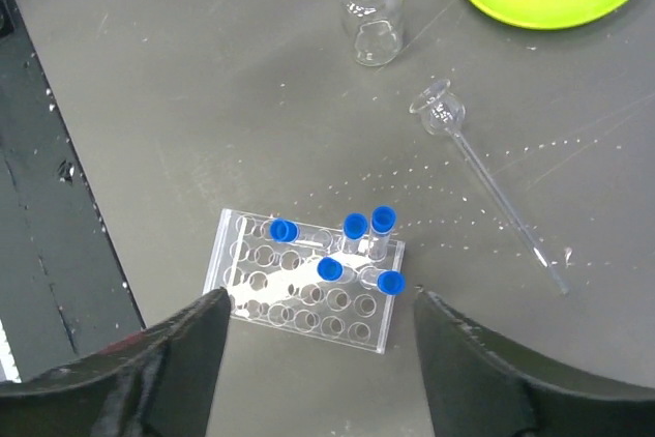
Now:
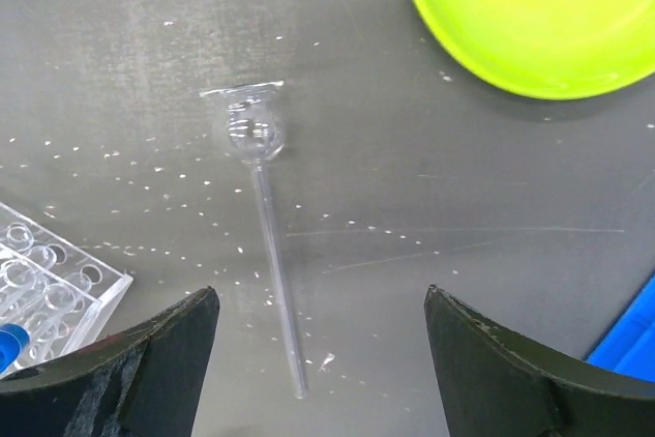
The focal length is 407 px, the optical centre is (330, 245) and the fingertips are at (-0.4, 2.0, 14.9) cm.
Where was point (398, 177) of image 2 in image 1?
[539, 109]
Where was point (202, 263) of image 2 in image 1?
[444, 219]
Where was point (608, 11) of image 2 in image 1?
out of view
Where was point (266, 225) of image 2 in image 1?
[475, 175]
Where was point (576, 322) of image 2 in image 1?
out of view
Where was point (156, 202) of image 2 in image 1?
[401, 192]
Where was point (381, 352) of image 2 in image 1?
[605, 230]
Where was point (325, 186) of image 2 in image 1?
[497, 135]
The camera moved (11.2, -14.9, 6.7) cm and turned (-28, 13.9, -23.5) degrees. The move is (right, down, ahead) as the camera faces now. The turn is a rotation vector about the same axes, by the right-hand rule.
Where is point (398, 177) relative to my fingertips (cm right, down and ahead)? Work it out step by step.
In image 1: (539, 109)
Lens distortion: small
With the camera's turn undone = (539, 109) rotated by (28, -13.9, 23.5) degrees = (548, -32)
Parallax in y = -32 - 177 = -209 px
Pixels from centre = -32 - 245 = -277 px
Depth = (focal length × move down - pixels from centre × move ahead) / parallax = (407 × (-14.9) - (-277) × 6.7) / (-209) = (-6064.3 - (-1855.9)) / (-209) = -4208.4 / (-209) = 20.1 cm
Right of the camera = (x - centre x) × depth / focal length = (398 - 330) × 20.1 / 407 = 3.4 cm
Down from the camera = (y - centre y) × depth / focal length = (177 - 245) × 20.1 / 407 = -3.4 cm
Offset = (right, down, depth) - fingertips = (3.4, -3.4, 20.1) - (-0.4, 2.0, 14.9) = (3.8, -5.4, 5.2) cm
Between the fingers? no
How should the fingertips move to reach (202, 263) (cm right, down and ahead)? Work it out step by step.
In image 1: (444, 219)
Lens distortion: small
With the camera's turn undone = (444, 219) rotated by (28, -13.9, 23.5) degrees = (396, 41)
Parallax in y = 41 - 263 = -222 px
Pixels from centre = 41 - 245 = -204 px
Depth = (focal length × move down - pixels from centre × move ahead) / parallax = (407 × (-14.9) - (-204) × 6.7) / (-222) = (-6064.3 - (-1366.8)) / (-222) = -4697.5 / (-222) = 21.2 cm
Right of the camera = (x - centre x) × depth / focal length = (202 - 330) × 21.2 / 407 = -6.7 cm
Down from the camera = (y - centre y) × depth / focal length = (263 - 245) × 21.2 / 407 = 0.9 cm
Offset = (right, down, depth) - fingertips = (-6.7, 0.9, 21.2) - (-0.4, 2.0, 14.9) = (-6.3, -1.1, 6.3) cm
Between the fingers? no
